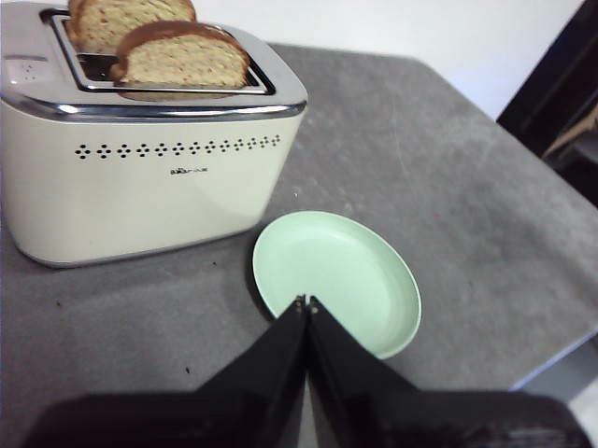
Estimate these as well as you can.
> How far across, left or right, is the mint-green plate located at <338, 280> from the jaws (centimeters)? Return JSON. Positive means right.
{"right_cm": 3.8}
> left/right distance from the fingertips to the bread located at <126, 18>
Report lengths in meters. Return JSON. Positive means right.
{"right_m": -0.143}
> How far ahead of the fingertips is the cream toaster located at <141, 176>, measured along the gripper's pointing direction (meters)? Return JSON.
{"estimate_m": 0.219}
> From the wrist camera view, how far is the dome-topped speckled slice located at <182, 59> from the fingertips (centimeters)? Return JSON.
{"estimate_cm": 25.6}
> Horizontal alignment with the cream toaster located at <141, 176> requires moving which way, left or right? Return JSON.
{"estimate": "left"}
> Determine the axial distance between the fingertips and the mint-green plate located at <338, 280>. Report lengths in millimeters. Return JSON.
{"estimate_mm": 323}
